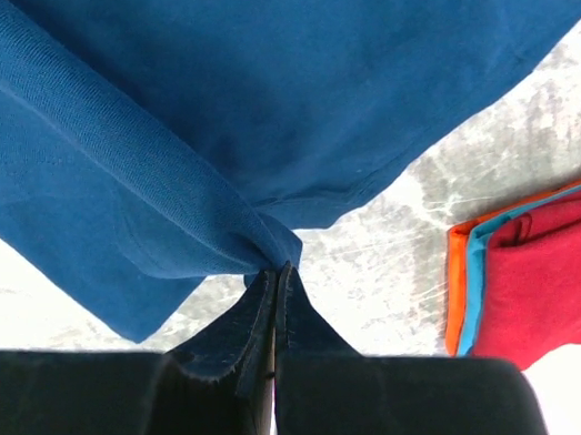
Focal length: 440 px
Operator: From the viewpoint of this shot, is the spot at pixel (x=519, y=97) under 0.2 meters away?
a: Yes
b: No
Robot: b
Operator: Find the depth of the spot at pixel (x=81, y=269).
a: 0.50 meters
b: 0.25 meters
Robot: b
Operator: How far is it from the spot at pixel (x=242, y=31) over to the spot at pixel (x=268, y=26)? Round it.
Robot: 0.01 meters
